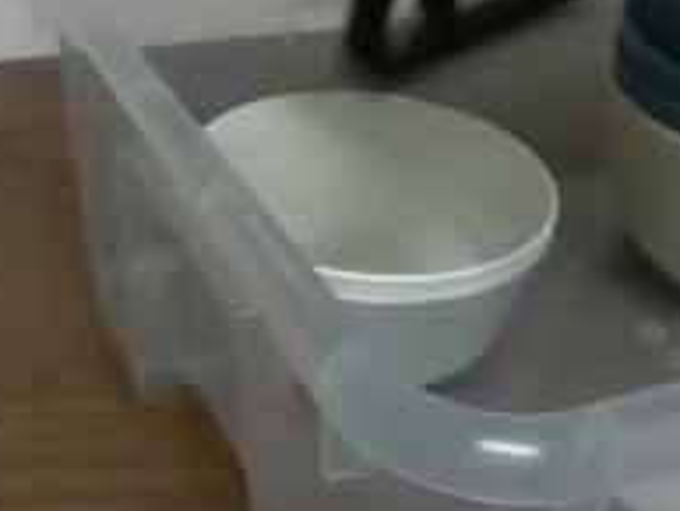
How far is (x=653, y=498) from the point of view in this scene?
0.641 ft

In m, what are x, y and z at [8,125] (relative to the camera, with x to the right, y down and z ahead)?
(-0.160, -0.063, 0.536)

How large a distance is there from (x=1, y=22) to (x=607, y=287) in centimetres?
33.3

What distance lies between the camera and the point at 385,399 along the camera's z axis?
17.3 centimetres

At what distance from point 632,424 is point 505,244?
215 mm

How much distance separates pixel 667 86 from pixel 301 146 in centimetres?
12.7

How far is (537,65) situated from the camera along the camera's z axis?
0.467 meters

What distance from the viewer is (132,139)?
24.7 centimetres

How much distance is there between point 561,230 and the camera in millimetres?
474

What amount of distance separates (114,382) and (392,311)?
10.5 centimetres

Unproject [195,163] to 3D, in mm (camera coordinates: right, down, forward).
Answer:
(-29, -18, 227)

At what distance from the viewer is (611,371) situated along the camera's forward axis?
1.322 ft

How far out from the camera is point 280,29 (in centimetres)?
40.7

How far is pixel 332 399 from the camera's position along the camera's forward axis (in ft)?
0.573

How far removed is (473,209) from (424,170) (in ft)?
0.089

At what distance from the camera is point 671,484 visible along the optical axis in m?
0.195

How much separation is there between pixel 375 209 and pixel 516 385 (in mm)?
90

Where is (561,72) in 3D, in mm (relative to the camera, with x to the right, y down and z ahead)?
(84, -72, 472)
